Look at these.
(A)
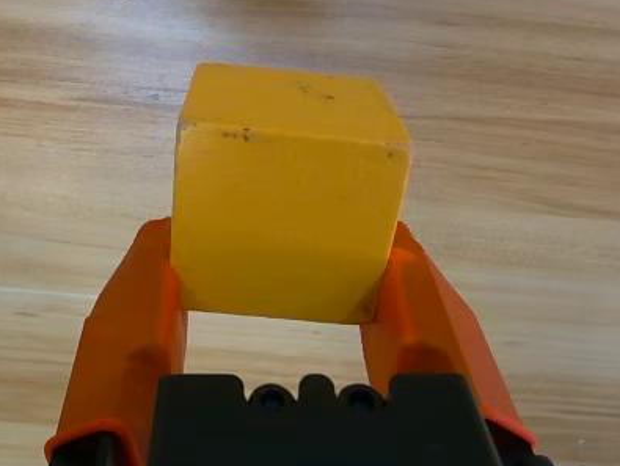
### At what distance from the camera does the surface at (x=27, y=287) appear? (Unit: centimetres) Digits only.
27.6

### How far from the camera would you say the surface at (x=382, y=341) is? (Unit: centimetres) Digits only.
12.1

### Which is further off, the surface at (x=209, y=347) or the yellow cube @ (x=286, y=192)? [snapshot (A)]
surface at (x=209, y=347)

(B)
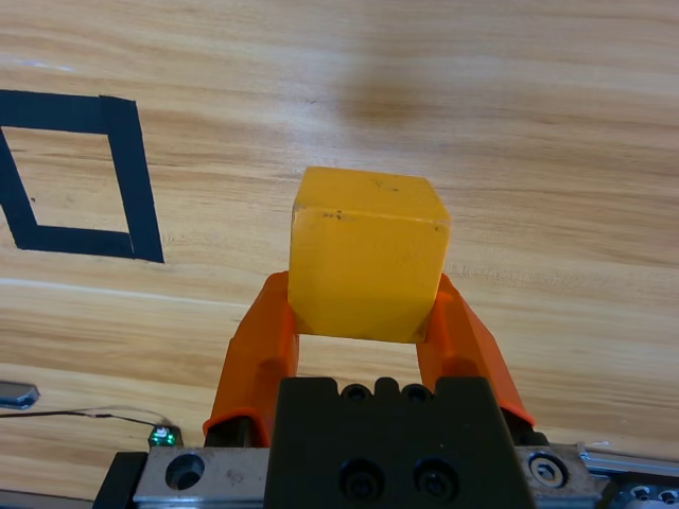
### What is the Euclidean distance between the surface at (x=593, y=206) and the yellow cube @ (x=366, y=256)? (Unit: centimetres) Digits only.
17.5

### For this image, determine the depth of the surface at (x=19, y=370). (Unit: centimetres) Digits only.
34.7

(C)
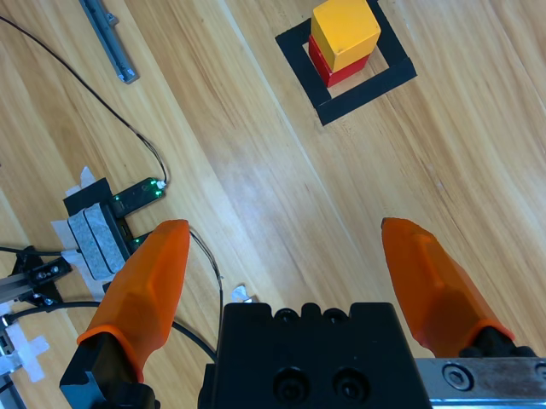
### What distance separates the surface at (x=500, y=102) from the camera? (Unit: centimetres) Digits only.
31.6

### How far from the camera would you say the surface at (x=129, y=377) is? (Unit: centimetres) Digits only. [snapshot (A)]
9.5

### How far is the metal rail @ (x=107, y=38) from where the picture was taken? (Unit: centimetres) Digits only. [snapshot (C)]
33.7

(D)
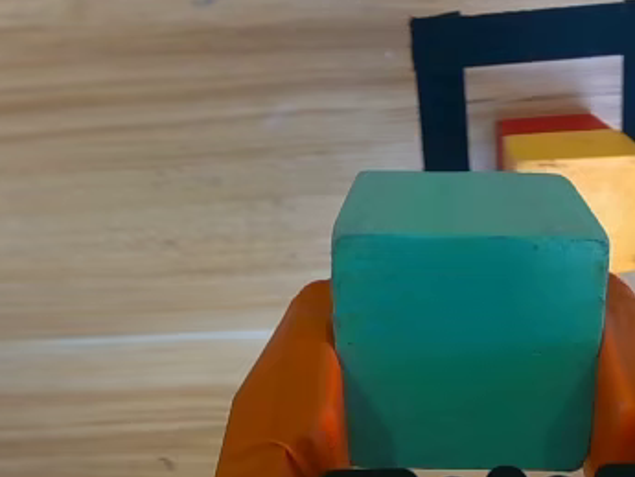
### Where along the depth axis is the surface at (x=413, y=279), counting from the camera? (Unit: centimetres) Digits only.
11.1

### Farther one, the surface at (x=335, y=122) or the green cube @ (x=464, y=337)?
surface at (x=335, y=122)

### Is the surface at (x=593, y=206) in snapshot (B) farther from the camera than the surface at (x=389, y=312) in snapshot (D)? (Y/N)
Y

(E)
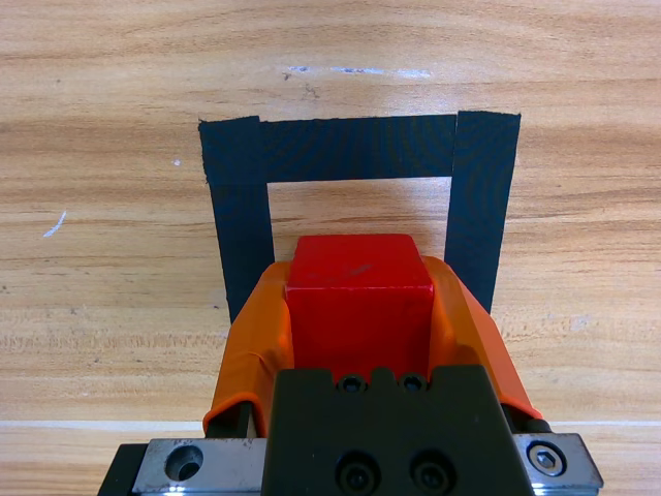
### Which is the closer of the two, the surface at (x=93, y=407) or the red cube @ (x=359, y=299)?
red cube @ (x=359, y=299)

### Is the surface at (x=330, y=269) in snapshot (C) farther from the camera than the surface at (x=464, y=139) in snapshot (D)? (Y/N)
Y

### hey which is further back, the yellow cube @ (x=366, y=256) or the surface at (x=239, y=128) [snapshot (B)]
surface at (x=239, y=128)

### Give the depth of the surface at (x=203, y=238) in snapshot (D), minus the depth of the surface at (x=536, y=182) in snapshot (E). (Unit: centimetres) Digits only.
19.2

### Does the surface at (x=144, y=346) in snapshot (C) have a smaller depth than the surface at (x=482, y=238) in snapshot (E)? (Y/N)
Y

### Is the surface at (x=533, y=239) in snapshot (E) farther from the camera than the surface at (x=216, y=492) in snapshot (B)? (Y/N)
Y

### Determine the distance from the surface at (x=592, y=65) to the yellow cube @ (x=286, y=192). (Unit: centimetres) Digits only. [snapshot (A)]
17.8

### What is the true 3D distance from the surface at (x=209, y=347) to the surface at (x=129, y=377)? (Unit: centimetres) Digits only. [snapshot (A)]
21.1

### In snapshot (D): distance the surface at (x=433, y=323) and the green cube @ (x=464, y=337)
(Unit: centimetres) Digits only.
0.6

